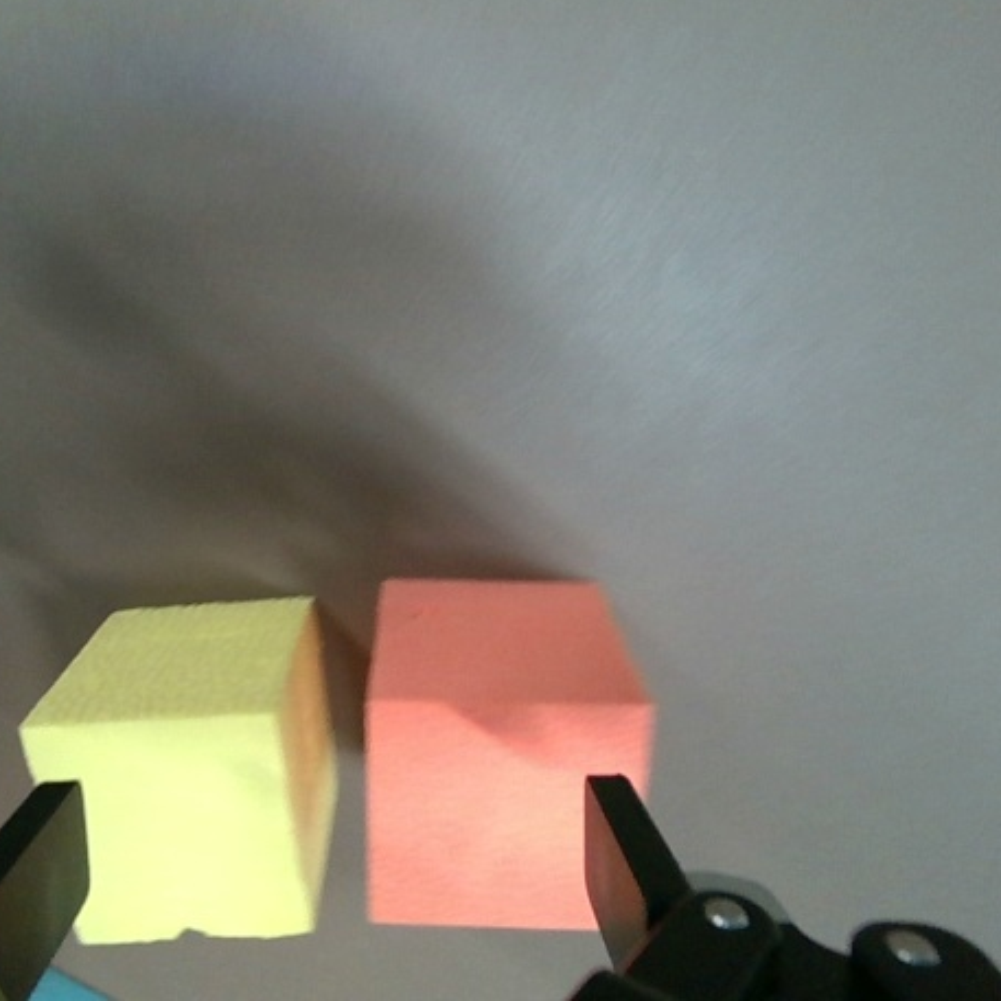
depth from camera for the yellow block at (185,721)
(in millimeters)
Roughly 184 millimeters.
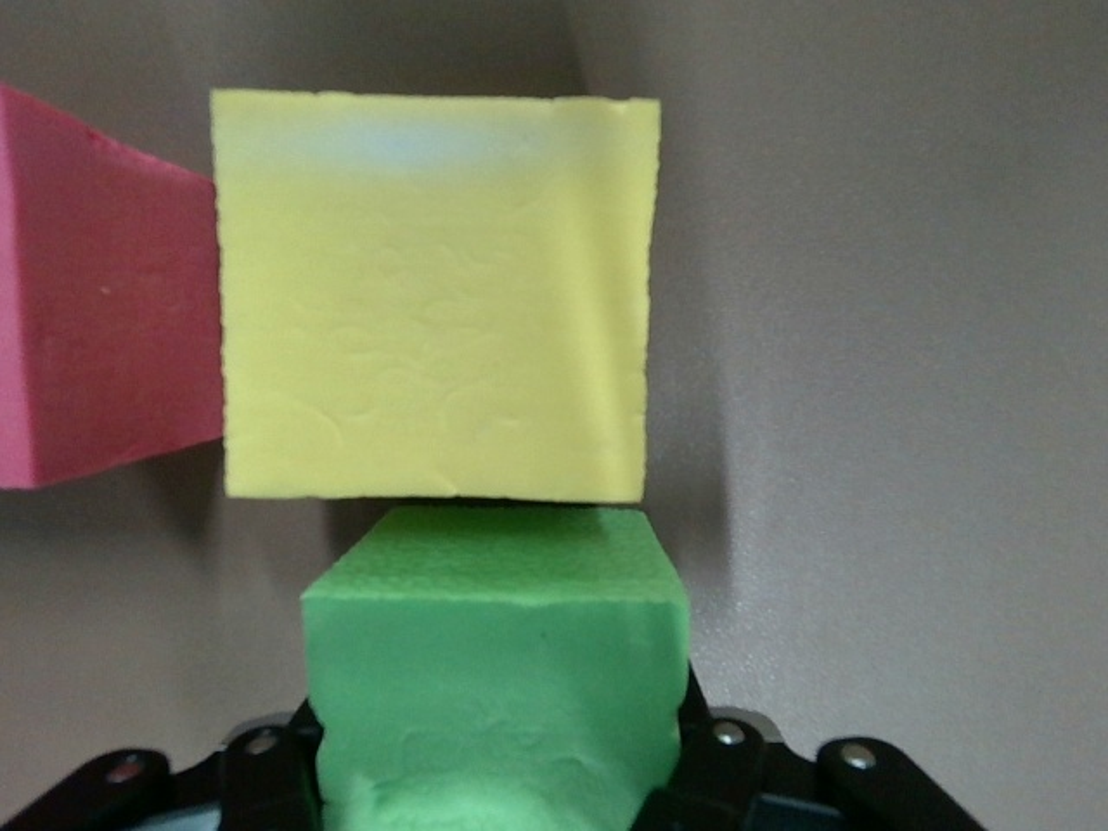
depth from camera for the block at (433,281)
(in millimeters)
Roughly 95 millimeters.
